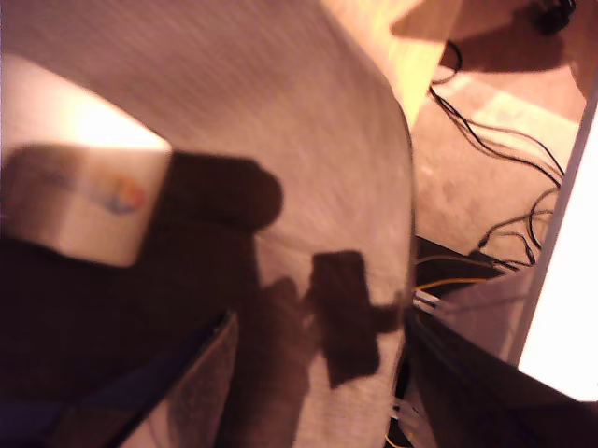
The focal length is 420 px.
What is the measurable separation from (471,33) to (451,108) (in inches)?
9.45

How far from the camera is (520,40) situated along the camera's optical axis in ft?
4.08

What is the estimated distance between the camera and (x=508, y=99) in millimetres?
1219

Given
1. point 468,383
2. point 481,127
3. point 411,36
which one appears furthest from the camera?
point 481,127

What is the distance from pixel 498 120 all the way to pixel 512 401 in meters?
1.29

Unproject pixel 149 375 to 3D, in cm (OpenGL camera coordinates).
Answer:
(-3.3, -3.1, -9.1)

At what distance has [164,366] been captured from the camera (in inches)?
3.75

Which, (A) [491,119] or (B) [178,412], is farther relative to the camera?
(A) [491,119]

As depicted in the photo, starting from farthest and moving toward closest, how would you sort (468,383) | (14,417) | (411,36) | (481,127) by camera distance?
(481,127)
(411,36)
(468,383)
(14,417)

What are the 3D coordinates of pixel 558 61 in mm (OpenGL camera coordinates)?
(742, 494, -1244)

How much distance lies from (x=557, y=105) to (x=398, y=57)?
108.9 centimetres

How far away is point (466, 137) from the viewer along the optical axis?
120.9 centimetres

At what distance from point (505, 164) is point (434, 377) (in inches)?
48.91

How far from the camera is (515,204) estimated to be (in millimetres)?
1193

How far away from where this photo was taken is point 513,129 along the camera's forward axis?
120.8 cm

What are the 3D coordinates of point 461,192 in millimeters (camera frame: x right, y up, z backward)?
(438, 103, -1192)

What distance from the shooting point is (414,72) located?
1.224ft

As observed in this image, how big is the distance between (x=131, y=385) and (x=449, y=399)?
0.07m

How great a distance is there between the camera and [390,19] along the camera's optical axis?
0.38m

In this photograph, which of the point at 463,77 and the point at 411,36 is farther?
the point at 463,77

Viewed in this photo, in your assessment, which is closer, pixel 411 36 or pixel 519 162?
pixel 411 36

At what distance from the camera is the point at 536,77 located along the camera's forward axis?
1.23 meters
